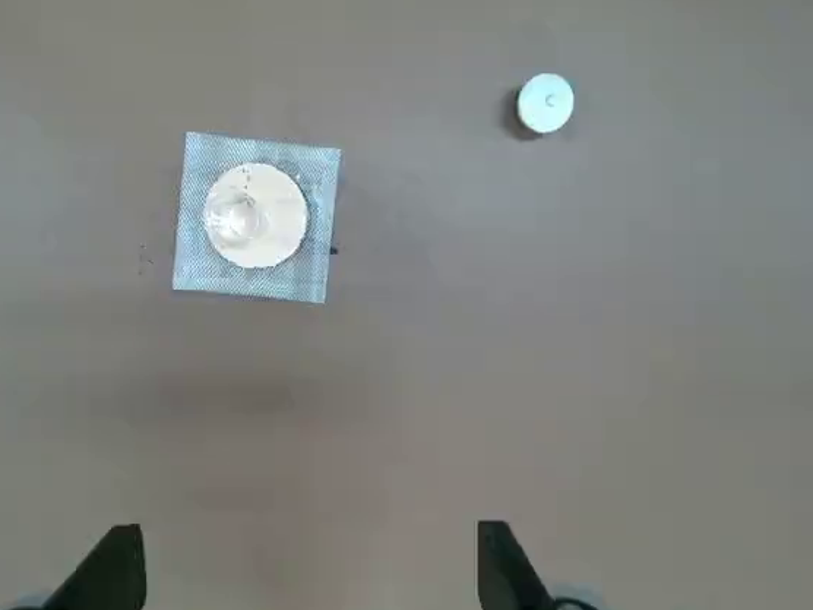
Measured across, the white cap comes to 0.052m.
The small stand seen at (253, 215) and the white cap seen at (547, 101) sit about 0.295m from each other.
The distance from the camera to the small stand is 0.454m.
